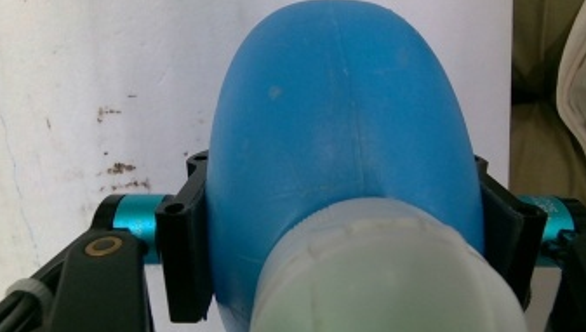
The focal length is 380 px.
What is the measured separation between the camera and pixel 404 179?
79 millimetres

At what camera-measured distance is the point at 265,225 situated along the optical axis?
78mm

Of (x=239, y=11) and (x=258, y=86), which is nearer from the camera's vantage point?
(x=258, y=86)

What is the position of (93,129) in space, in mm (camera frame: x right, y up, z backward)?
(-117, 21, -223)

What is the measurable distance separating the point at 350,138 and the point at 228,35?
0.527 ft

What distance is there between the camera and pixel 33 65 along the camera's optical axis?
0.706 feet

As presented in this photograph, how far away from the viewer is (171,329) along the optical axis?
249 millimetres

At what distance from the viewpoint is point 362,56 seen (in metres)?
0.087

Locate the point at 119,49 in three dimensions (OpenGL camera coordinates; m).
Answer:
(-0.099, 0.066, -0.215)

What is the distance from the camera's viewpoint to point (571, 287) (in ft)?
0.225

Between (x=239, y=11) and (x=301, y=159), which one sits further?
(x=239, y=11)

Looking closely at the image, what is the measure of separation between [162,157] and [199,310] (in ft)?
0.511

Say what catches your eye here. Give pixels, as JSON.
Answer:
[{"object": "cap", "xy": [386, 298]}]

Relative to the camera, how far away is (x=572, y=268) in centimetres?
7.0

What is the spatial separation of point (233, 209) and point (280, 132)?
20 mm

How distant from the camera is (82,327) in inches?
2.15

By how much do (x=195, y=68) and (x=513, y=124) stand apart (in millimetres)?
346
